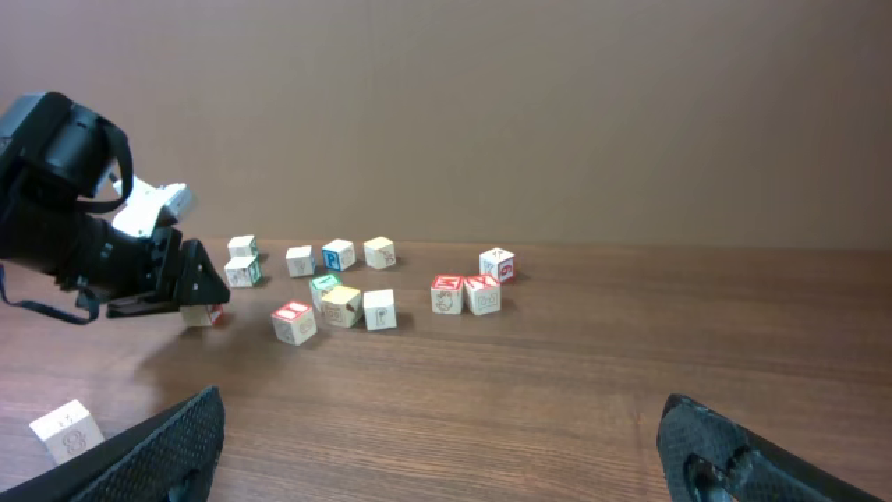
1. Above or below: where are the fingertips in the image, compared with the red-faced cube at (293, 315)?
below
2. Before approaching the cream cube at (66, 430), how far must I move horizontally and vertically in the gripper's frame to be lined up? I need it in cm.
27.1 cm left, 18.1 cm down
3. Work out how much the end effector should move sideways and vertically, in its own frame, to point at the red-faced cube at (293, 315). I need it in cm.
14.7 cm left, 17.0 cm down
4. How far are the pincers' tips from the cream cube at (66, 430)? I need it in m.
approx. 0.366 m
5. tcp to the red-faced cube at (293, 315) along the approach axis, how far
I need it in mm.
approx. 301 mm
